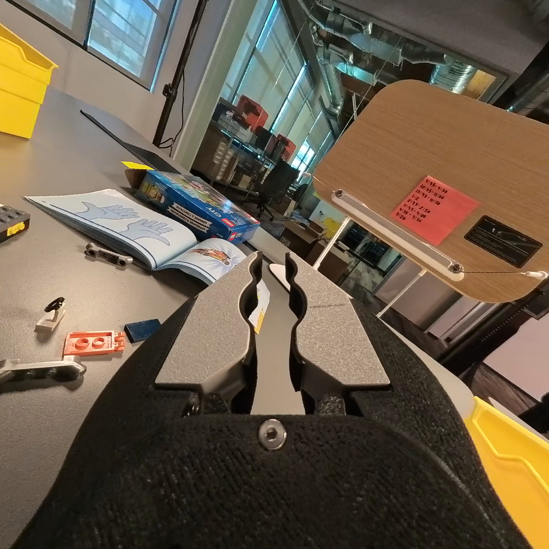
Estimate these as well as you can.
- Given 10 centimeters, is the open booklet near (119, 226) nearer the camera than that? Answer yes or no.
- no
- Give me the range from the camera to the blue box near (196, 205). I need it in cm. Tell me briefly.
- The blue box near (196, 205) lies at roughly 33.6 centimeters from the camera.
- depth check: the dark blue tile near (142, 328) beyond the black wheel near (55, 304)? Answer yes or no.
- yes
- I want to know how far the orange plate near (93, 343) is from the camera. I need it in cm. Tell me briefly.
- In camera coordinates, the orange plate near (93, 343) has a depth of 14.3 centimeters.
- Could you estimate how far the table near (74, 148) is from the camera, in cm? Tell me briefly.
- The camera is separated from the table near (74, 148) by 37.2 centimeters.
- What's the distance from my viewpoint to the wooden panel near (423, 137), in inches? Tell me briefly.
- The camera sees the wooden panel near (423, 137) at a depth of 13.8 inches.
